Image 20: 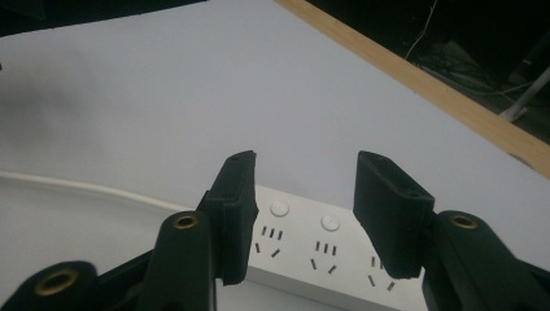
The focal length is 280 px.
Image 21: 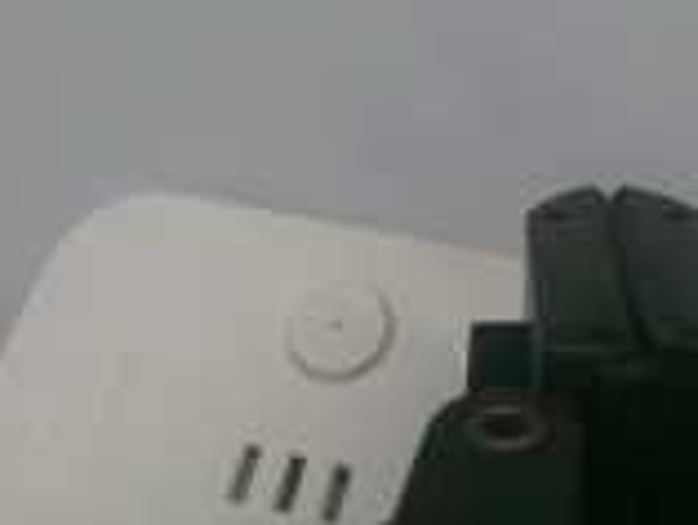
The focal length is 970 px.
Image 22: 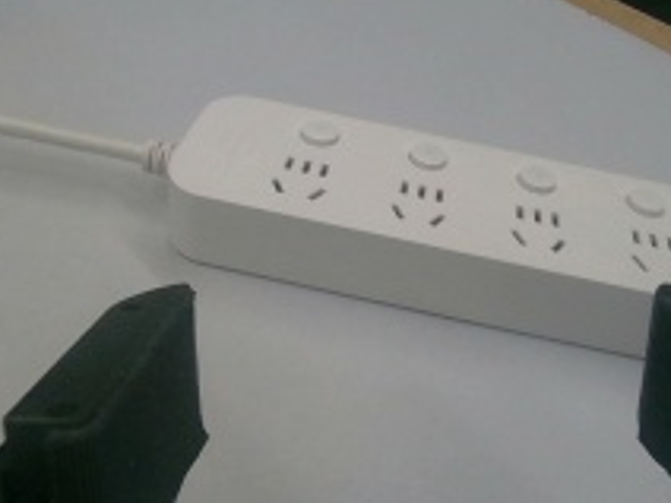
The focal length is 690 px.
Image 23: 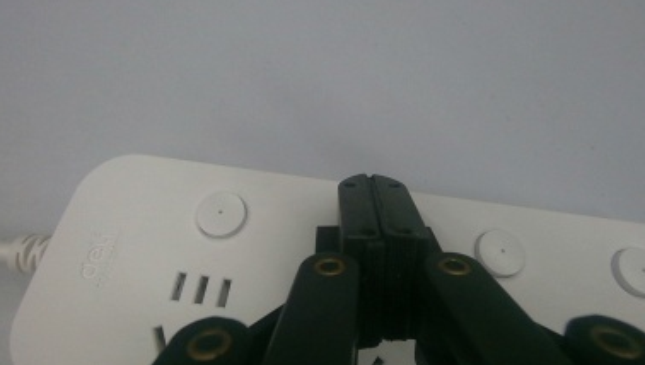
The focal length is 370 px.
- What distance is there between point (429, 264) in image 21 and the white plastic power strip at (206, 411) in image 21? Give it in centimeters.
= 3.6
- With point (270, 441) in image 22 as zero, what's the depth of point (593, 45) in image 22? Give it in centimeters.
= 22.4
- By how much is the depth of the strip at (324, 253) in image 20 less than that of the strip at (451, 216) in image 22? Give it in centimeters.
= 3.0
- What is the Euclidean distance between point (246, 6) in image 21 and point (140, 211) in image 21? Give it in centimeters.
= 7.1
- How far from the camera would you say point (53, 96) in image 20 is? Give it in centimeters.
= 33.2
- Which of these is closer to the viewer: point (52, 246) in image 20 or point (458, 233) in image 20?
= point (458, 233) in image 20
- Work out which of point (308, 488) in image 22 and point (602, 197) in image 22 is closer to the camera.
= point (308, 488) in image 22
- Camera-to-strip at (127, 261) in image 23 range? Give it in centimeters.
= 10.1
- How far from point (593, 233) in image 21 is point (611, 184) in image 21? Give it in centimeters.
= 8.9
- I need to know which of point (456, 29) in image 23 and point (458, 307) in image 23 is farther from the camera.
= point (456, 29) in image 23
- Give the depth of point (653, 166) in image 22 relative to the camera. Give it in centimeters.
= 33.0
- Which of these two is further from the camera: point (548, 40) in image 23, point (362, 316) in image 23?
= point (548, 40) in image 23
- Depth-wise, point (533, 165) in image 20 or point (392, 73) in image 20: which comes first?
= point (533, 165) in image 20
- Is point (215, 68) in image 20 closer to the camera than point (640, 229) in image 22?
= no
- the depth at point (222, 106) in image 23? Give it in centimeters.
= 16.1
